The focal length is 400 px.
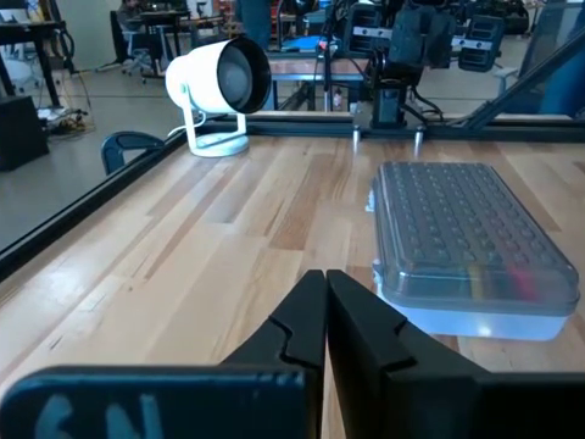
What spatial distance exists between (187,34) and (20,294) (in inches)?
176.91

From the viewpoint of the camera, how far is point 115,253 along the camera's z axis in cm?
41.3

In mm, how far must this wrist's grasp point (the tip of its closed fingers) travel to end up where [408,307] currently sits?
194

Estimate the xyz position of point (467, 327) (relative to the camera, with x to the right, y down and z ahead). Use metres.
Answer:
(0.129, 0.080, 0.290)

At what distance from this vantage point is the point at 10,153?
3.08 m

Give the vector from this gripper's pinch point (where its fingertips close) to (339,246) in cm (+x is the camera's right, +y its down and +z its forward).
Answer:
(3.8, 0.9, 30.2)

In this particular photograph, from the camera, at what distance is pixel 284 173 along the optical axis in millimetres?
587

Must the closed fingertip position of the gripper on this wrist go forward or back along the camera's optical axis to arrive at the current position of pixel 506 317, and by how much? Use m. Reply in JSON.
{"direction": "forward", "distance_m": 0.171}

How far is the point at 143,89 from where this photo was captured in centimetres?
475.3

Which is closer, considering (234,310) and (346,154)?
(234,310)

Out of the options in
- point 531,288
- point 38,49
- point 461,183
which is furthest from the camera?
point 38,49

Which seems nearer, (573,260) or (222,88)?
(573,260)

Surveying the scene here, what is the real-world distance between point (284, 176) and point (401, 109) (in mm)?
262

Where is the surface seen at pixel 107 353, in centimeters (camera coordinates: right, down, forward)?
(-13.9, 10.0, 29.4)

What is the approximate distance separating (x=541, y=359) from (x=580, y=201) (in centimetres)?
29.4

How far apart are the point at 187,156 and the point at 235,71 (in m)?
0.16

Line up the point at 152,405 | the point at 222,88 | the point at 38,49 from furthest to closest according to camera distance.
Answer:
the point at 38,49
the point at 222,88
the point at 152,405

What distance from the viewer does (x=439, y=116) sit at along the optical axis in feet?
2.41

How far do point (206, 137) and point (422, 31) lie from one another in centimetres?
39.0

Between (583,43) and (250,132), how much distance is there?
556 millimetres

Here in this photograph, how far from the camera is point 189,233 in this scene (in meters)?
0.45

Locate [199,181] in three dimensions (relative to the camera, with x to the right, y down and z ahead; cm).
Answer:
(-13.6, -5.6, 57.5)

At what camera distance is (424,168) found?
0.43 meters

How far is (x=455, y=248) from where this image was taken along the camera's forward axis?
0.29 m

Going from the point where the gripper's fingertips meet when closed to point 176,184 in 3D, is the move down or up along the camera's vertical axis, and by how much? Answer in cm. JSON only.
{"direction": "up", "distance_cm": 7.0}

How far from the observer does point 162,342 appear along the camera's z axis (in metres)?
0.30

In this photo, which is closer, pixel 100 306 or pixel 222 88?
pixel 100 306
